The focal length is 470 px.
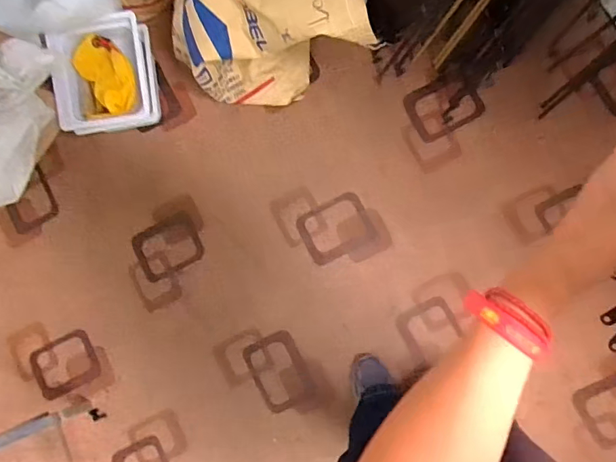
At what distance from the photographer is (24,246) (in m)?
1.28

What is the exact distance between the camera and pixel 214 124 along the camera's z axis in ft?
4.24

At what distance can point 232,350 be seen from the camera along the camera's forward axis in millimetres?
1220

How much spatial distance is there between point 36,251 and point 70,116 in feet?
1.27

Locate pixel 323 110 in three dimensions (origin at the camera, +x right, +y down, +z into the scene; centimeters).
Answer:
(4.2, -32.4, 126.2)

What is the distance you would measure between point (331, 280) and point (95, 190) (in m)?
0.67

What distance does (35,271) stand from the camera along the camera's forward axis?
4.181ft

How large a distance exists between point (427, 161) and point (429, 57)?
269mm

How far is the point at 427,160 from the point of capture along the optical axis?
120.3cm

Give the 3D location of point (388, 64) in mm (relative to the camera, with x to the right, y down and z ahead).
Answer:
(211, -438, 1229)

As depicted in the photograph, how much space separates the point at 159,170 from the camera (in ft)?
4.14

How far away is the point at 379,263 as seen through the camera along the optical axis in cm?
120.5

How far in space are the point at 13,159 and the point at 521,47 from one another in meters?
1.21

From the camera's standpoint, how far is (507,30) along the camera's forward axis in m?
1.11

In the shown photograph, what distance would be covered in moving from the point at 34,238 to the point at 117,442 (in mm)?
588

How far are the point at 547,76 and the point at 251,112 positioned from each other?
76.9 centimetres

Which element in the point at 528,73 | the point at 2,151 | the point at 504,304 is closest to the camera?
the point at 504,304

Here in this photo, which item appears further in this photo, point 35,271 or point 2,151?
point 35,271

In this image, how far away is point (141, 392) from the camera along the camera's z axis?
1237mm

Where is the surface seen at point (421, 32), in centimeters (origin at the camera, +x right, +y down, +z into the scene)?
(28.5, -50.1, 118.0)

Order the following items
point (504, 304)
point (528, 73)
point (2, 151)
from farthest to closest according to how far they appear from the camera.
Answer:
point (528, 73)
point (2, 151)
point (504, 304)

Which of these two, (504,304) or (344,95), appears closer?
(504,304)

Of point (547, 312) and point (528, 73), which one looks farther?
point (528, 73)
